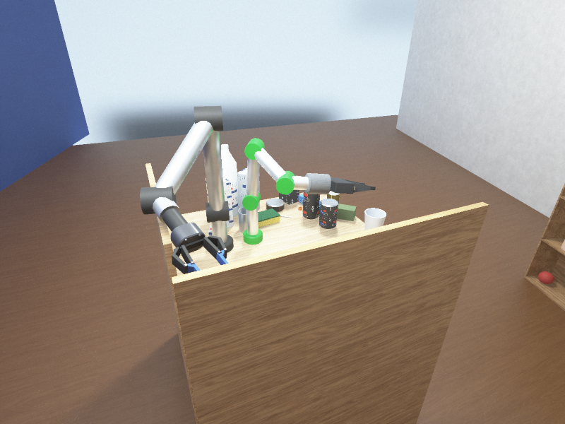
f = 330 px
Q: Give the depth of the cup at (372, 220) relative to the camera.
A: 1.26 meters
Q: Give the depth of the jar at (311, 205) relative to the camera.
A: 1.42 meters
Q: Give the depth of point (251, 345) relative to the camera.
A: 0.76 meters
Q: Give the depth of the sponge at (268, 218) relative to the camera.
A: 1.39 meters
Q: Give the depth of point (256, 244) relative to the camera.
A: 1.28 meters
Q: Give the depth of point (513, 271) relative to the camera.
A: 2.29 meters
